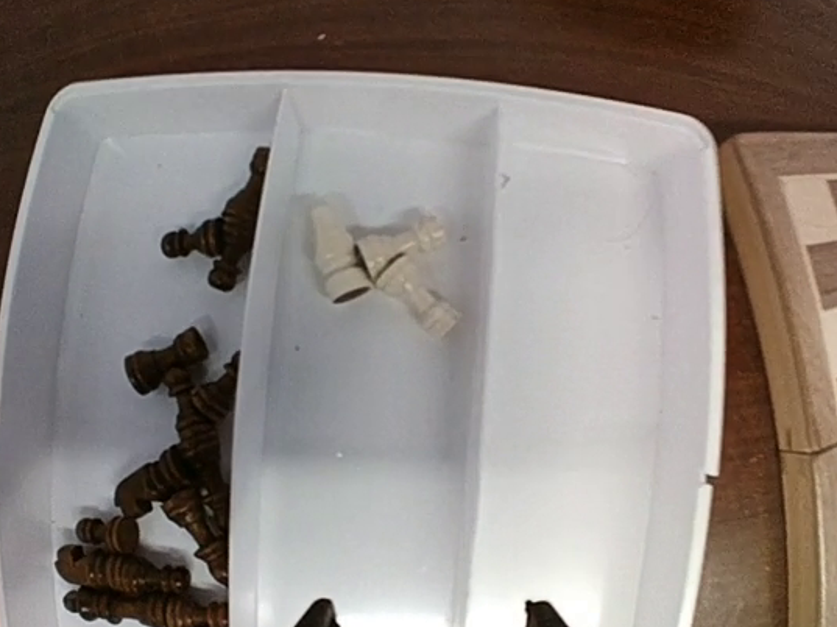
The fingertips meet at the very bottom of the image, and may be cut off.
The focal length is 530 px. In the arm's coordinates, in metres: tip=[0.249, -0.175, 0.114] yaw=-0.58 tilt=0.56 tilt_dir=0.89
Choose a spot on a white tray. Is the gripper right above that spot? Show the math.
White tray: at (432, 485)
Where the gripper would land: (416, 527)
Gap right in the image ≈ 0.006 m
Gap up in the image ≈ 0.016 m
Image right, in the arm's axes = (cos(yaw), sin(yaw)) = (cos(-0.58), sin(-0.58)) = (0.836, -0.548)
Image up, in the arm's axes = (-sin(yaw), cos(yaw)) = (0.548, 0.836)
Move = gap right * image right + gap up * image up = 0.006 * (0.836, -0.548) + 0.016 * (0.548, 0.836) = (0.014, 0.010) m
Goal = tip + move = (0.249, -0.175) + (0.014, 0.010) = (0.263, -0.165) m
Distance to move = sqrt(0.014^2 + 0.010^2) = 0.017 m
Lined up (within 0.02 m)? 0.017 < 0.02, so yes
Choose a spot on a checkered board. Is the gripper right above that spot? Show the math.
Checkered board: at (815, 205)
Where the gripper would land: (416, 527)
Gap right in the image ≈ 0.183 m
Gap up in the image ≈ 0.133 m
Image right, in the arm's axes = (cos(yaw), sin(yaw)) = (cos(-0.58), sin(-0.58)) = (0.836, -0.548)
Image up, in the arm's axes = (-sin(yaw), cos(yaw)) = (0.548, 0.836)
Move = gap right * image right + gap up * image up = 0.183 * (0.836, -0.548) + 0.133 * (0.548, 0.836) = (0.226, 0.011) m
Goal = tip + move = (0.249, -0.175) + (0.226, 0.011) = (0.475, -0.164) m
Distance to move = sqrt(0.226^2 + 0.011^2) = 0.226 m
Lined up (within 0.02 m)? 0.226 >= 0.02, so no
